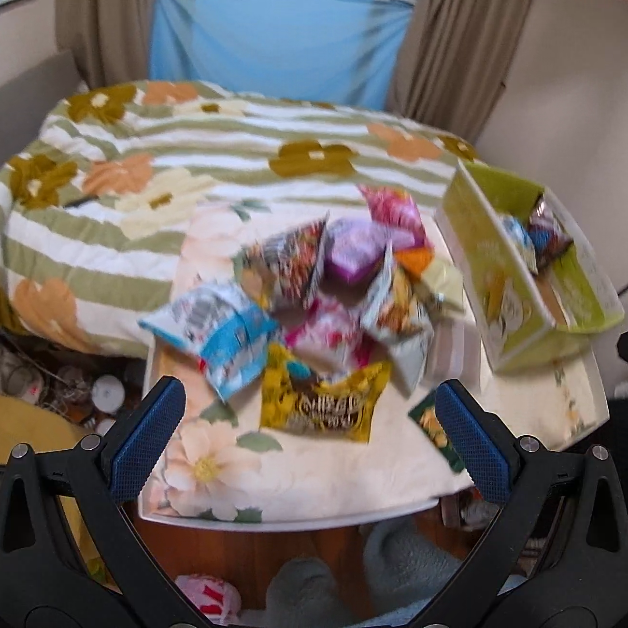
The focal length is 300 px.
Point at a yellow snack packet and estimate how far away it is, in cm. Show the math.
Pixel: (299, 402)
Endpoints: (262, 384), (375, 403)
Apparent size = √((375 − 262)² + (403 − 384)²) = 115 px
Actual size ≈ 10.4 cm
Depth = focal length × actual size / apparent size = 300 × 10.4 / 115 = 27.1 cm
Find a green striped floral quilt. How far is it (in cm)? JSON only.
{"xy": [82, 225], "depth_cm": 57.5}
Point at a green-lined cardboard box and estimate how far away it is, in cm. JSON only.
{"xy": [533, 321], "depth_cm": 26.3}
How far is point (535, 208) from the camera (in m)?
0.419
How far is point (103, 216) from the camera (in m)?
0.614
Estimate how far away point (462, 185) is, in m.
0.390
